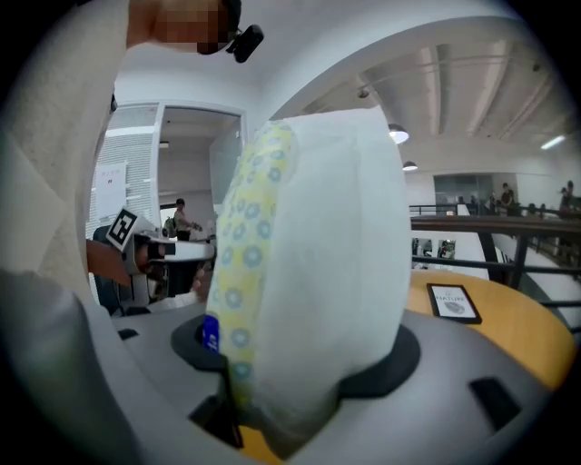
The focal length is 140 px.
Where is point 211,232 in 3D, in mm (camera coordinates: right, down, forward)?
(-1727, 59, 2756)

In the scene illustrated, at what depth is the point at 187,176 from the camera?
245.3cm

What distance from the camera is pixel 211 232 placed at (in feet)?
9.018

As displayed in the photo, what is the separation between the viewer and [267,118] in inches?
47.55

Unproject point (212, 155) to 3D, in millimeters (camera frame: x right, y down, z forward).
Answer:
(-1182, -1136, 1762)

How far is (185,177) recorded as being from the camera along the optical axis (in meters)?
2.434

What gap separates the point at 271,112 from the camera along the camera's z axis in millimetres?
1140

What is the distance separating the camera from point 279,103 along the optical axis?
1.041 metres

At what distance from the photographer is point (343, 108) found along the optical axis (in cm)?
241.1

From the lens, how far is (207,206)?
111.81 inches

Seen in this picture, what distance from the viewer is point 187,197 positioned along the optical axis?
257.2cm

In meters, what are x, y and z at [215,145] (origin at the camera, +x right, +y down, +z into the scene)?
(-1.103, -1.245, 1.671)
